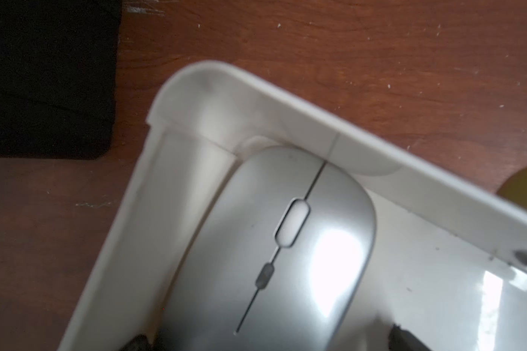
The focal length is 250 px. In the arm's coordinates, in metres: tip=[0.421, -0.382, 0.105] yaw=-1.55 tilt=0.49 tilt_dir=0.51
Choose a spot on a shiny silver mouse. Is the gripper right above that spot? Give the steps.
Shiny silver mouse: at (271, 262)
Going straight down, the gripper lands at: (304, 268)
Offset right in the image ≈ -0.002 m
Offset up in the image ≈ 0.027 m
Image right, in the arm's axes = (cos(yaw), sin(yaw)) = (cos(-1.55), sin(-1.55)) = (0.021, -1.000)
Image up, in the arm's axes = (-sin(yaw), cos(yaw)) = (1.000, 0.021)
Move = offset right * image right + offset up * image up = -0.002 * (0.021, -1.000) + 0.027 * (1.000, 0.021) = (0.027, 0.003) m
New position = tip + move = (0.421, -0.382) + (0.027, 0.003) = (0.448, -0.379) m
Distance to move = sqrt(0.027^2 + 0.003^2) = 0.027 m
Lined up (within 0.02 m)? 0.027 >= 0.02, so no
